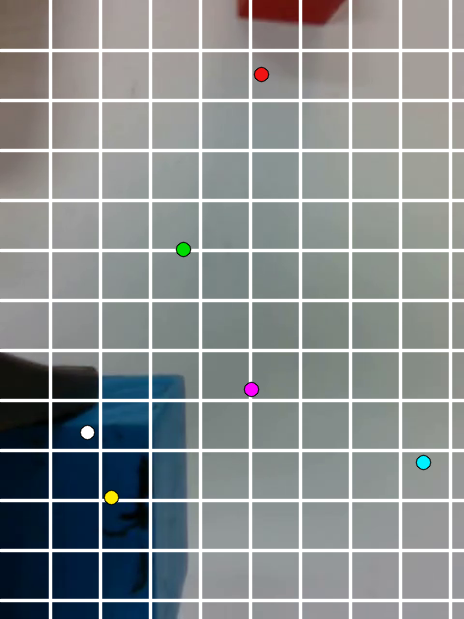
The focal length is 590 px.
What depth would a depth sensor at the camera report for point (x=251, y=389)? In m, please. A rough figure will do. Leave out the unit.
0.35
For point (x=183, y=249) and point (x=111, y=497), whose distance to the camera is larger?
point (x=183, y=249)
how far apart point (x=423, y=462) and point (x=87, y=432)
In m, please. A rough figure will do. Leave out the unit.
0.33
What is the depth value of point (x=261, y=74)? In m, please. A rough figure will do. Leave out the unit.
0.35
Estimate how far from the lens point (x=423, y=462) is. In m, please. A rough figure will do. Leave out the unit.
0.38
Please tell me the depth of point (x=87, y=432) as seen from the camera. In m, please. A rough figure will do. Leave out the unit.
0.10
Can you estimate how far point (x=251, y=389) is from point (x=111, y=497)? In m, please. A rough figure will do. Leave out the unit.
0.26
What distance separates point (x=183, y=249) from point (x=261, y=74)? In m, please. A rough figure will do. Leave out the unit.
0.11
